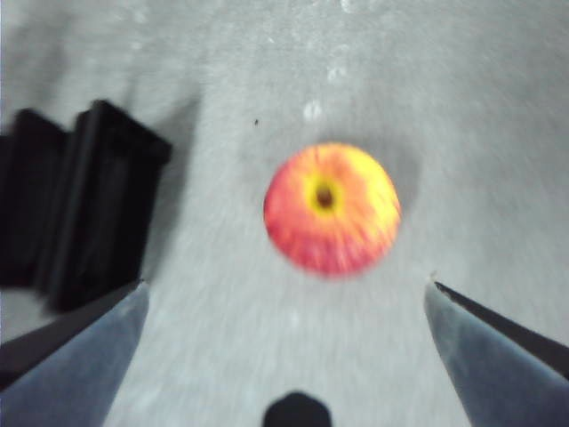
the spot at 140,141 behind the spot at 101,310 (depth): 16 cm
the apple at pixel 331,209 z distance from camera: 20 cm
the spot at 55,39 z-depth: 34 cm
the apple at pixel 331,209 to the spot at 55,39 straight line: 30 cm
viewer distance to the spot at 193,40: 31 cm
